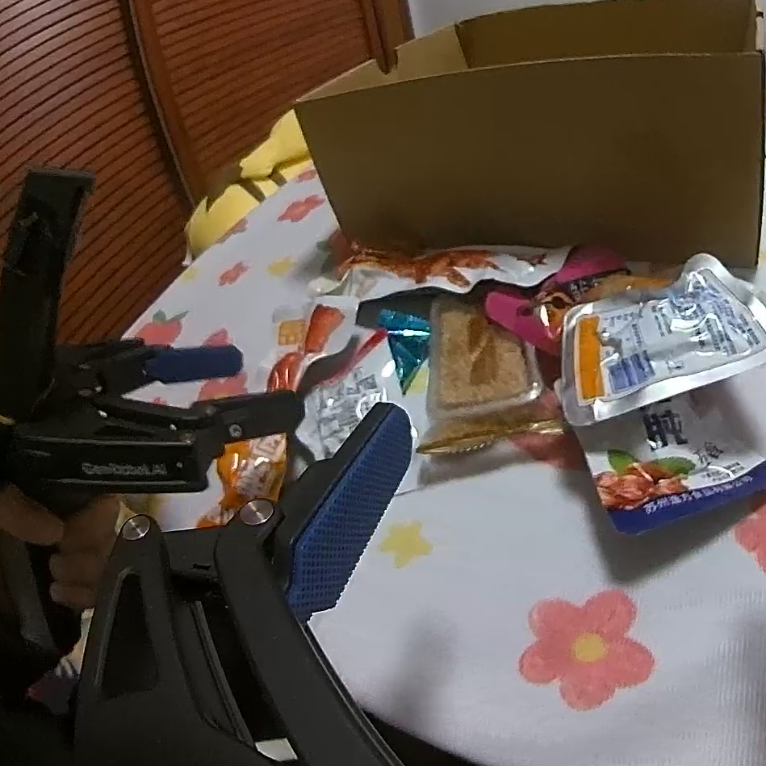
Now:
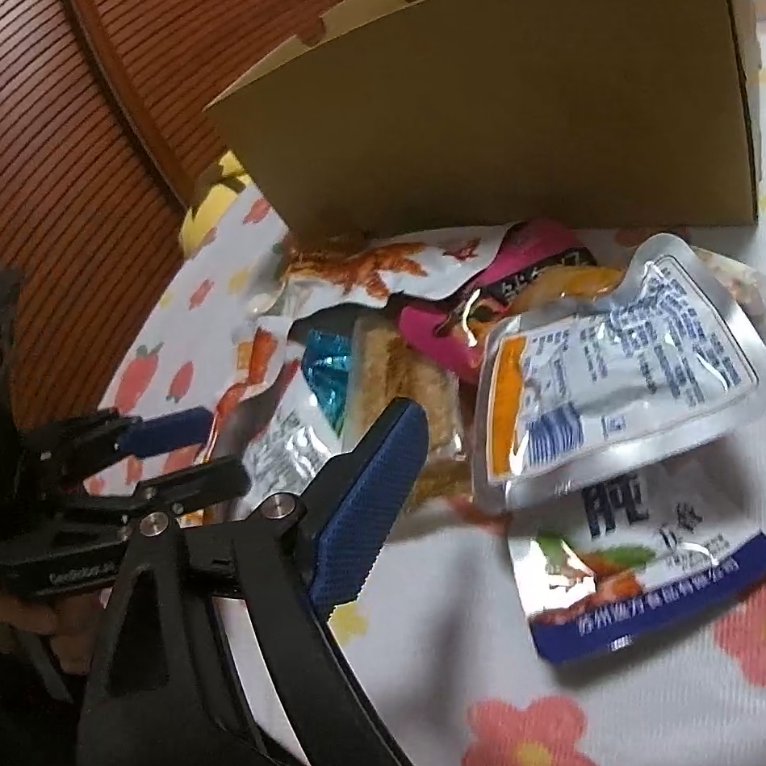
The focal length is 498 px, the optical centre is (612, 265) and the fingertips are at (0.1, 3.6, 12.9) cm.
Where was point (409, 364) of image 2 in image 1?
[490, 336]
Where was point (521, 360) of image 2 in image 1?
[598, 329]
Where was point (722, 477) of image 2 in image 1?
[736, 426]
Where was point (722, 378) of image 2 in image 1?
[748, 340]
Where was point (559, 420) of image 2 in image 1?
[635, 363]
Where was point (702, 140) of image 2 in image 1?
[728, 198]
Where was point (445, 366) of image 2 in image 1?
[523, 338]
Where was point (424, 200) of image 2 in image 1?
[482, 221]
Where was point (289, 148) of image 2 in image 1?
[360, 160]
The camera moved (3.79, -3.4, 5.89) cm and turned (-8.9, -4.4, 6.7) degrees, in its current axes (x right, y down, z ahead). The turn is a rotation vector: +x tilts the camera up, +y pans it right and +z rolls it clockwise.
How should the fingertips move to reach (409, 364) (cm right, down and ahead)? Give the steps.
Match in image 1: (490, 336)
Lens distortion: too large to triangulate
Estimated depth ≈ 17.1 cm
Right of the camera ≈ -7.5 cm
Down from the camera ≈ 3.7 cm
Offset = (right, down, depth) − fingertips = (-7.5, 3.7, 17.1) − (0.1, 3.6, 12.9) = (-7.6, 0.1, 4.2) cm
Between the fingers? no
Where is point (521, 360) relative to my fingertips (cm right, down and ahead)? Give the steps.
Match in image 1: (598, 329)
Lens distortion: small
Without the rotation = (598, 329) rotated by (8.9, 4.4, -6.7) degrees = (639, 250)
Shift in x = 639 − 521 = 118 px
Pixels from centre = 639 − 612 = 27 px
Depth = (focal length × move right − pixels from centre × move ahead) ÷ shift = (498 × 3.79 − 27 × 5.89) ÷ 118 = (1887.42 − 159.03) ÷ 118 = 1728.39 ÷ 118 = 14.6 cm
Right of the camera = (x − centre x) × depth ÷ focal length = (521 − 612) × 14.6 ÷ 498 = -2.7 cm
Down from the camera = (y − centre y) × depth ÷ focal length = (360 − 265) × 14.6 ÷ 498 = 2.8 cm
Offset = (right, down, depth) − fingertips = (-2.7, 2.8, 14.6) − (0.1, 3.6, 12.9) = (-2.8, -0.8, 1.7) cm
Between the fingers? no
